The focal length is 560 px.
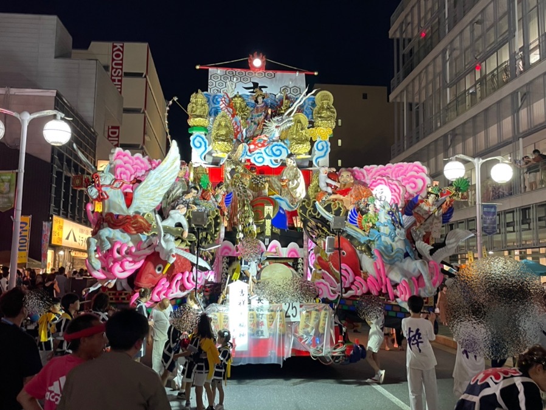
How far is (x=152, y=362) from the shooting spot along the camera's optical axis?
9.67 meters

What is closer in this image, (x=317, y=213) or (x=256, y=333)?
(x=256, y=333)

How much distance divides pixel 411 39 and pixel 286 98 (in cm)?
2077

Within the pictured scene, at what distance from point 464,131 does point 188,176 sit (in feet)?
56.3

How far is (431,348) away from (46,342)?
16.7ft

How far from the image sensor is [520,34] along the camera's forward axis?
2186cm

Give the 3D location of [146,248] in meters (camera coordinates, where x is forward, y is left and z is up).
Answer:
(12.10, 2.72, -0.94)

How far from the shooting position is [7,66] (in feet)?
99.5

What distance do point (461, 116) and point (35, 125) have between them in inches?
755

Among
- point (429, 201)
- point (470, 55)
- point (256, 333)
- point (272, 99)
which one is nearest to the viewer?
point (256, 333)

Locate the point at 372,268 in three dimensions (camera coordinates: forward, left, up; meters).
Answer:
(12.48, -2.21, -1.42)

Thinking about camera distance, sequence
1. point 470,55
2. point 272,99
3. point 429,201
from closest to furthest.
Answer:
point 429,201
point 272,99
point 470,55

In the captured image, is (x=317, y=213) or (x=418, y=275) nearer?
(x=418, y=275)

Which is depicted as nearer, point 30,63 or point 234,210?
point 234,210

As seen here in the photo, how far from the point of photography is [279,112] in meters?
16.4

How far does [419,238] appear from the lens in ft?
41.8

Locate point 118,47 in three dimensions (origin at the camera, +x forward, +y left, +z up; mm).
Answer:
(44594, 12266, 12557)

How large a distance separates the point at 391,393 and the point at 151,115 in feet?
145

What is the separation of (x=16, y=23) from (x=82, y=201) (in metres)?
10.2

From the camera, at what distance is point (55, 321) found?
7473 millimetres

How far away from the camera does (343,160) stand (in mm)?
47781

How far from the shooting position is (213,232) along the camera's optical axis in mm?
13406

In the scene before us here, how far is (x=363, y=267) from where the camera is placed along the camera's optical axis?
503 inches
